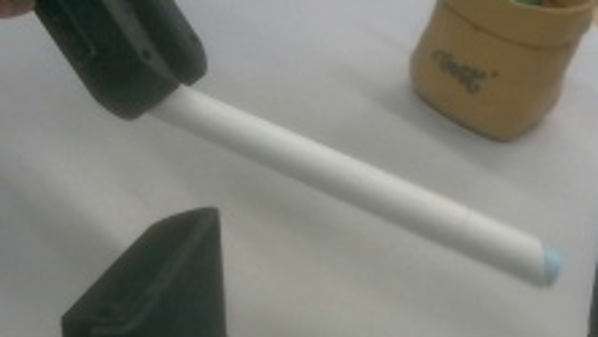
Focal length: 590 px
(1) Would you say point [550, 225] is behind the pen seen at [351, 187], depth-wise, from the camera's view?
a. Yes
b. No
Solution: a. Yes
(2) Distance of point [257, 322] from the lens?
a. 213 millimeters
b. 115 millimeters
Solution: a. 213 millimeters
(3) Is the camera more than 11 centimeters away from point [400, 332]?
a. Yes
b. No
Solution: a. Yes
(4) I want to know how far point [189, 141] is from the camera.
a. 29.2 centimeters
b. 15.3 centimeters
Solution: a. 29.2 centimeters
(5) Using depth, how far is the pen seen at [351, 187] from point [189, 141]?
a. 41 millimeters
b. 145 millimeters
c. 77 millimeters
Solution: b. 145 millimeters
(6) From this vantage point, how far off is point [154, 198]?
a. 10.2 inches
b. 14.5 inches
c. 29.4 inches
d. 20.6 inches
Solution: a. 10.2 inches
